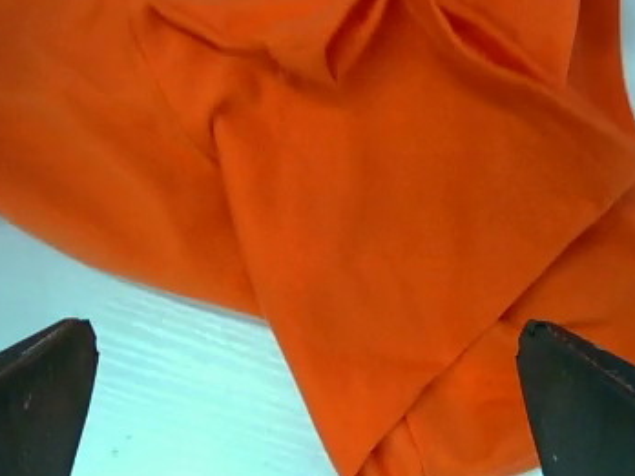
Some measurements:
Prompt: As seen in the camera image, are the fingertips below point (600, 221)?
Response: Yes.

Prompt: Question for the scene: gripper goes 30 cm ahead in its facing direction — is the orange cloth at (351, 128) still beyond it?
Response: No.

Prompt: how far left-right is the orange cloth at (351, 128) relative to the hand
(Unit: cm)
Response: 1.8 right

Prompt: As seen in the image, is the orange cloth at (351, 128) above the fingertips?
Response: Yes.

